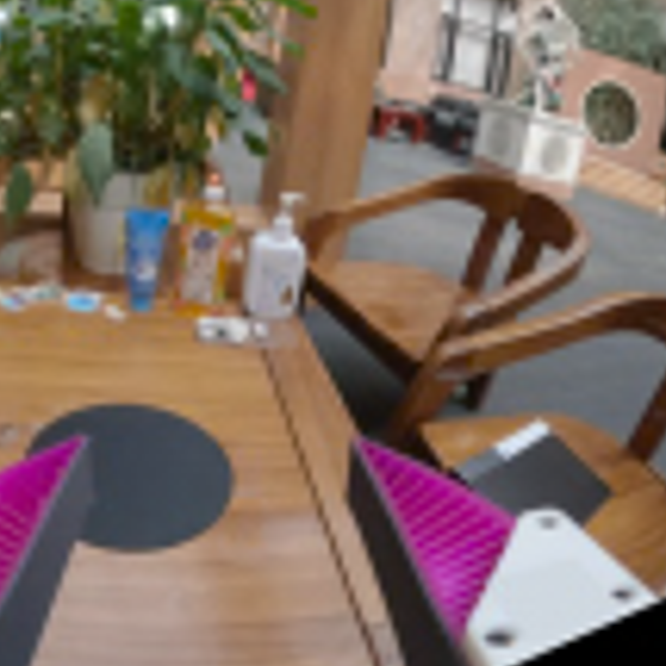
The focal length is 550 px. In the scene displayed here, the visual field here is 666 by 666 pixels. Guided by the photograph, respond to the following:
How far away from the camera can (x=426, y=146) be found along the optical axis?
23.310 ft

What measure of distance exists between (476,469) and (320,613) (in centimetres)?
50.1

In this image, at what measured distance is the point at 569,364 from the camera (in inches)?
91.51

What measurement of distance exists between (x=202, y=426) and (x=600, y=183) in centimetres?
770.1

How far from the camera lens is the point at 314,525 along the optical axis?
0.52m

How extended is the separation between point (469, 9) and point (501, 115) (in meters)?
2.85

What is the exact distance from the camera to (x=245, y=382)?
0.71 meters

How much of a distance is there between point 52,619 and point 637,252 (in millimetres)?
5125

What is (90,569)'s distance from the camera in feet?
1.31

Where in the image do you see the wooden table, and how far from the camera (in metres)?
(208,581), 0.428 metres

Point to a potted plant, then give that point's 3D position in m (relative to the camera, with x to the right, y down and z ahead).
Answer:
[133,65], at (-0.453, -0.626, 1.106)

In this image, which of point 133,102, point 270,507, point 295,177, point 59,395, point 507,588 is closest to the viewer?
point 507,588

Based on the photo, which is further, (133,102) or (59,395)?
(133,102)

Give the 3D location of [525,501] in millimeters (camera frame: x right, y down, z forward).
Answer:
(324, 279, 822)

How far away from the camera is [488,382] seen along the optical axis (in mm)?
1765

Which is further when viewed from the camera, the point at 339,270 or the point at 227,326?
the point at 339,270

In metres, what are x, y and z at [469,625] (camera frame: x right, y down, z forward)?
(0.026, 0.051, 0.082)

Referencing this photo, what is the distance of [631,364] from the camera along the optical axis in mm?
2452

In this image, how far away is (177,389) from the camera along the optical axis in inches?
25.90
